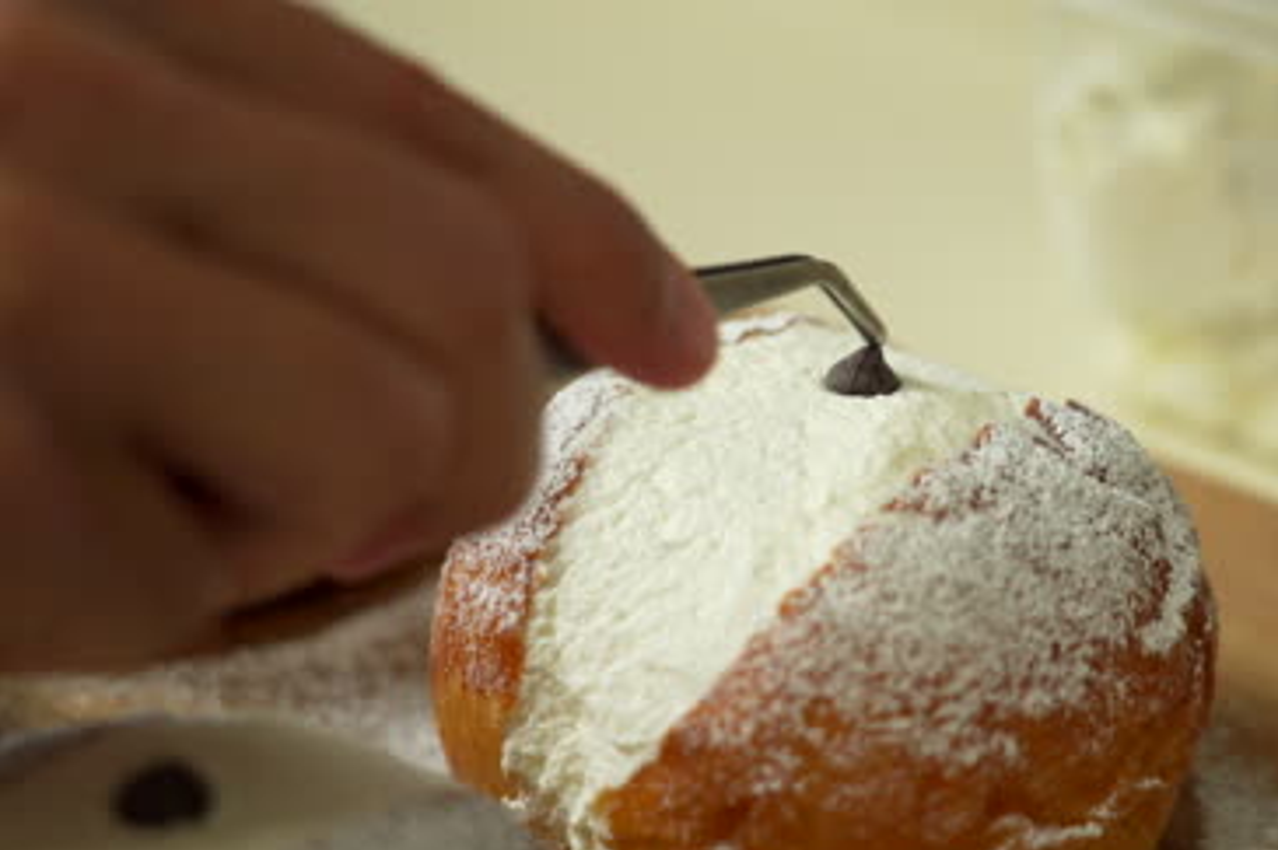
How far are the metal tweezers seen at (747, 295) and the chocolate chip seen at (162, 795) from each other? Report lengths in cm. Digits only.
8.1
